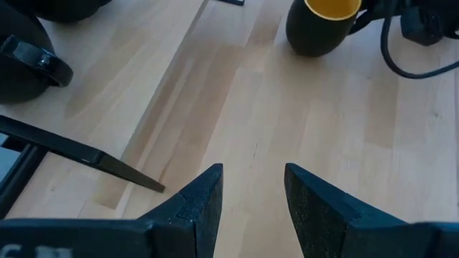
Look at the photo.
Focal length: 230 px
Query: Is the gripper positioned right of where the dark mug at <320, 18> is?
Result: no
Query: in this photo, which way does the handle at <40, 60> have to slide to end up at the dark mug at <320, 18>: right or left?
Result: right
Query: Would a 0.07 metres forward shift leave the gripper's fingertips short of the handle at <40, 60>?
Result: yes
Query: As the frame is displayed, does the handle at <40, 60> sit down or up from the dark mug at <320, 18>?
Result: down
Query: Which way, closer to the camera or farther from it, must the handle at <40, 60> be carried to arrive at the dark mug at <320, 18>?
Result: farther
